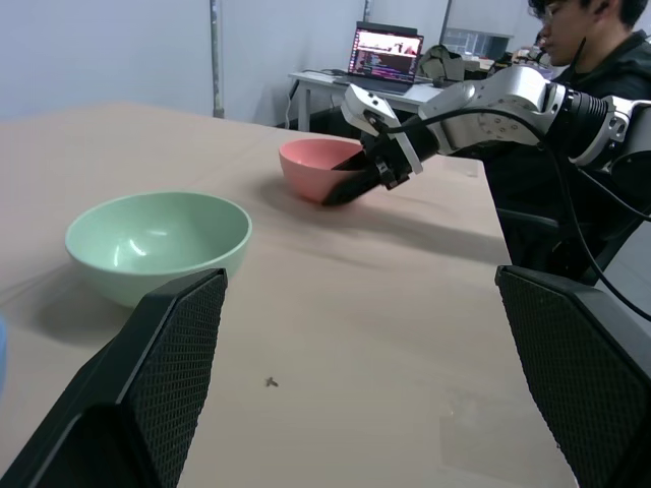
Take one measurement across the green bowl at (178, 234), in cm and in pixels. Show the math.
Physical span ≈ 12.7 cm
Opposite edges: (78, 268), (246, 212)
Span in the image = √((246 - 78)² + (268 - 212)²) = 177 px
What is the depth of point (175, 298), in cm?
7.6
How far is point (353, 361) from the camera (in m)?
0.274
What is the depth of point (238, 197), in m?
0.487
